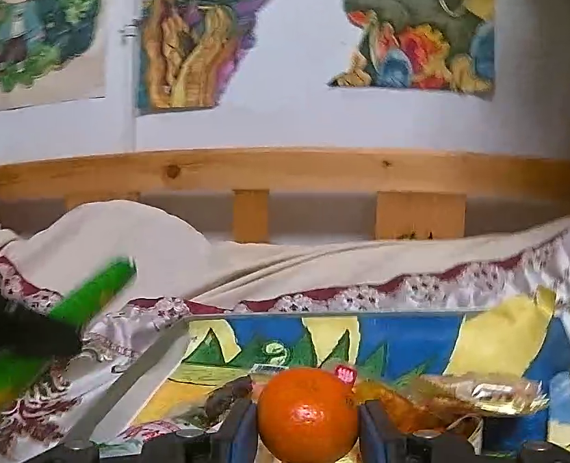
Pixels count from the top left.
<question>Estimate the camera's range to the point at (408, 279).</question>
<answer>about 521 mm</answer>
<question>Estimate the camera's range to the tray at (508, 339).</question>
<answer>about 401 mm</answer>
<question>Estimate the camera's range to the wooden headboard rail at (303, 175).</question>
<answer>about 652 mm</answer>
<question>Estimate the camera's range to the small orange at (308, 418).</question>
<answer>about 123 mm</answer>
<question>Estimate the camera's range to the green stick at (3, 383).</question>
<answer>about 165 mm</answer>
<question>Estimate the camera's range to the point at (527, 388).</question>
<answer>about 257 mm</answer>
